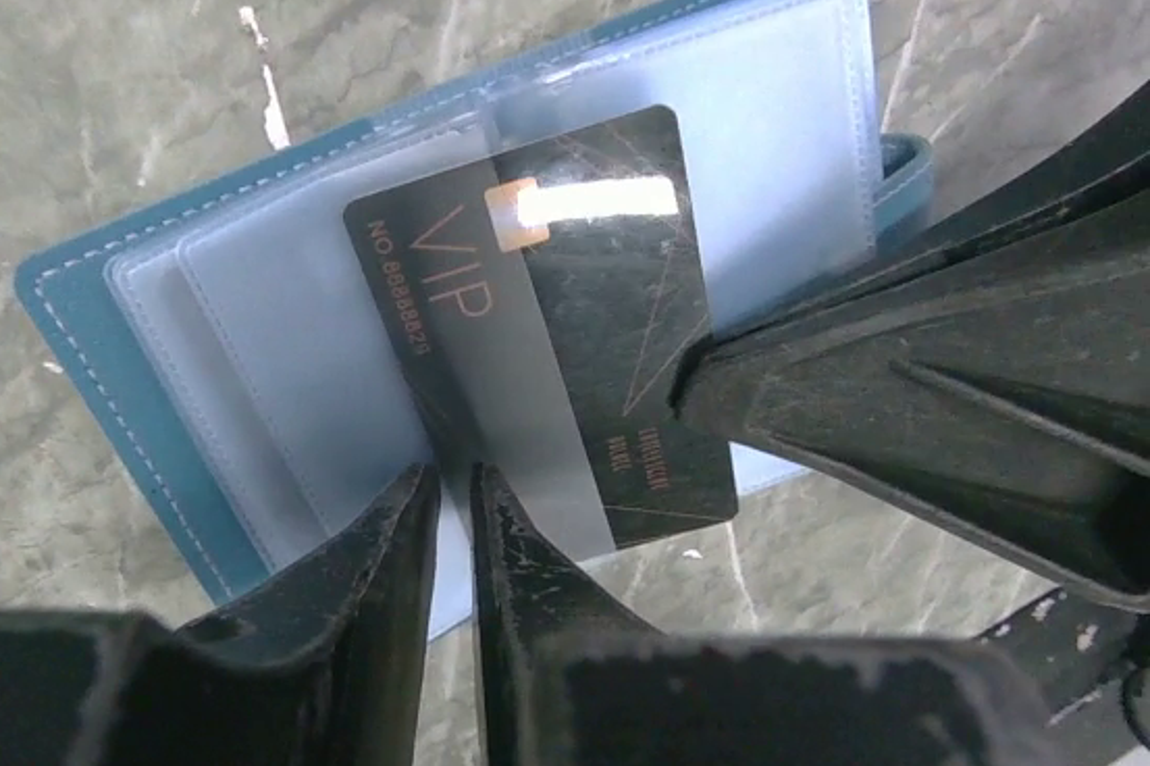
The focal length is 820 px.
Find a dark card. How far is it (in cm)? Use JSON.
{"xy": [533, 273], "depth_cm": 13.5}
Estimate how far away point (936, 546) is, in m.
0.244
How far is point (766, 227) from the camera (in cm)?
14.7
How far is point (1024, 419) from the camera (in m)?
0.127
